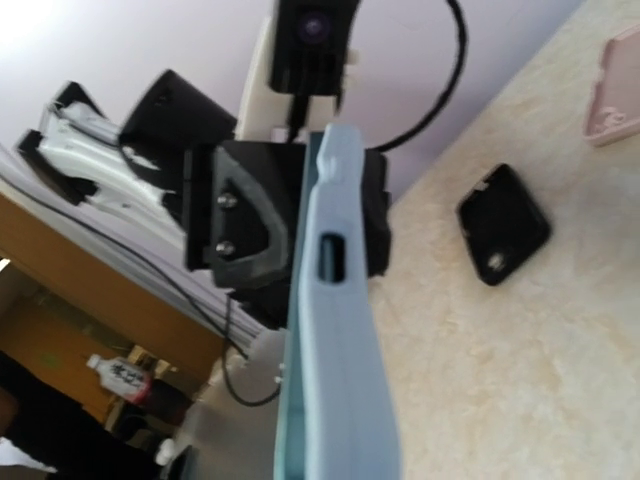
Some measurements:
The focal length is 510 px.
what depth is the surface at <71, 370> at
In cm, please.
About 576.8 centimeters.
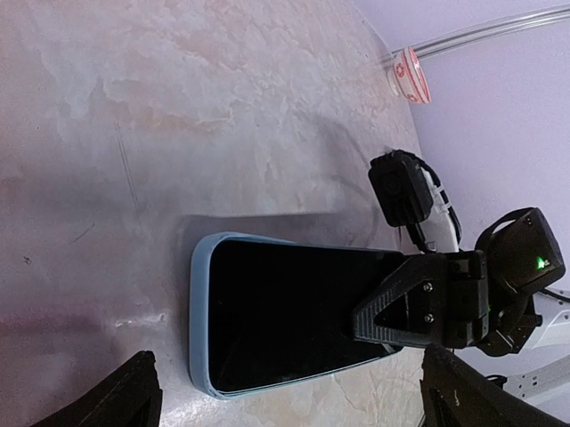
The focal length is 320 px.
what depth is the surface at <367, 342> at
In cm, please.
About 17.5 centimeters.
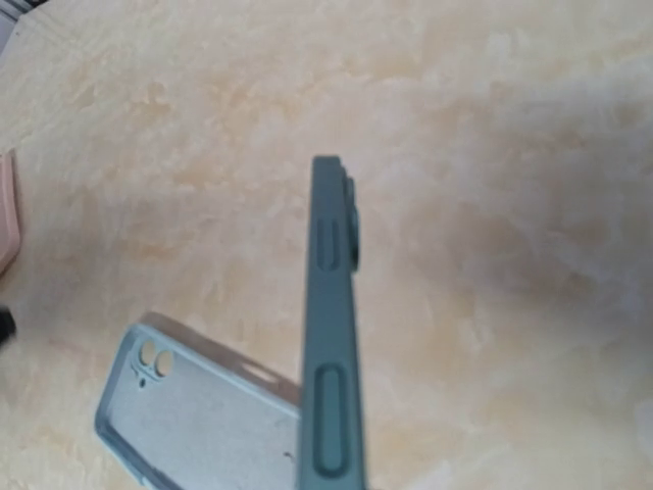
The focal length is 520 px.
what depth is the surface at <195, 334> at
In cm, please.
About 28.4 centimeters.
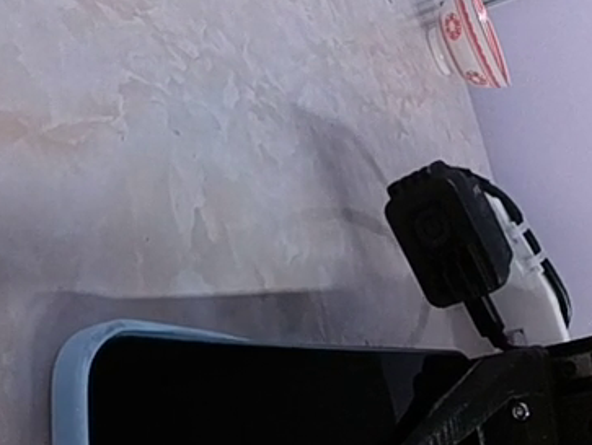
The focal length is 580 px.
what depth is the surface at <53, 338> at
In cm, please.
About 11.5 centimeters.
